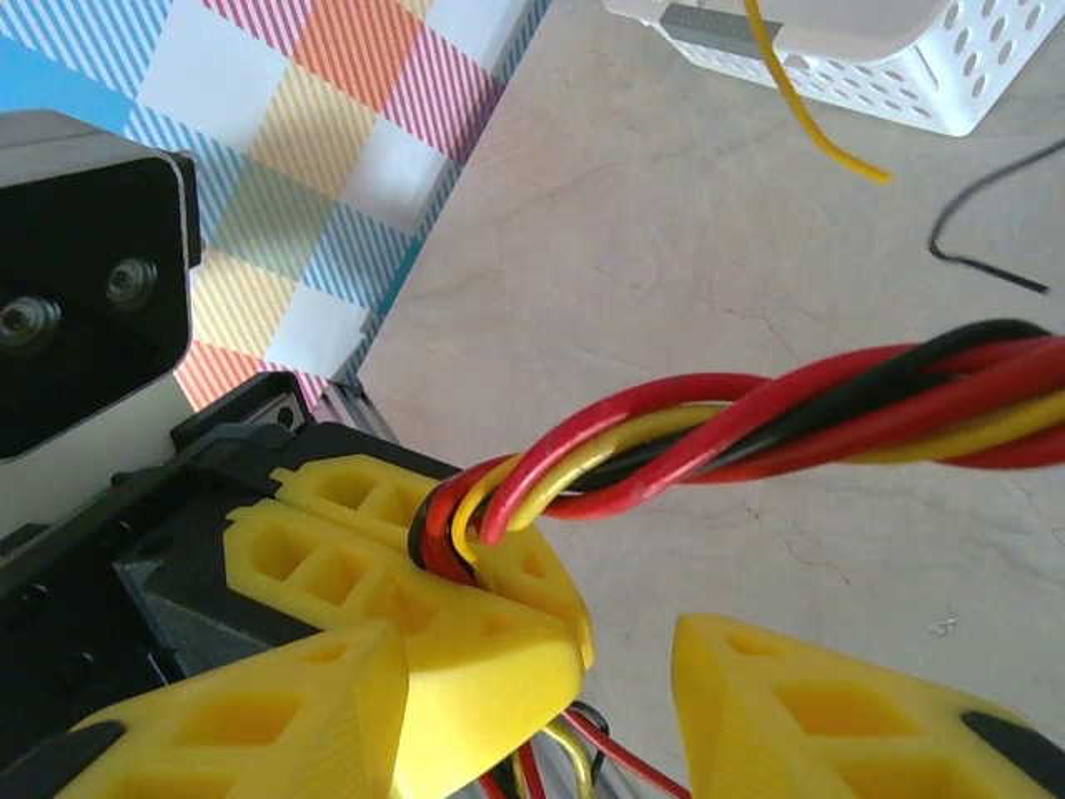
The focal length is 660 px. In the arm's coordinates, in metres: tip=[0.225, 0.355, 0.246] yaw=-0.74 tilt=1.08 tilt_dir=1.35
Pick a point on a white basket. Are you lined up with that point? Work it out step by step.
White basket: at (929, 65)
Spot straight below the gripper: (959, 667)
Offset right in the image ≈ 0.057 m (as if seen from straight overhead; perspective puts the point's pixel left of the landing spot)
Offset up in the image ≈ 0.212 m
Image right, in the arm's axes = (cos(yaw), sin(yaw)) = (cos(-0.74), sin(-0.74)) = (0.738, -0.674)
Image up, in the arm's axes = (-sin(yaw), cos(yaw)) = (0.674, 0.738)
Move = offset right × image right + offset up × image up = 0.057 × (0.738, -0.674) + 0.212 × (0.674, 0.738) = (0.185, 0.118) m
Target = tip + move = (0.225, 0.355) + (0.185, 0.118) = (0.410, 0.473) m
Distance to move = √(0.185² + 0.118²) = 0.219 m
Lined up (within 0.02 m)? 0.219 ≥ 0.02, so no
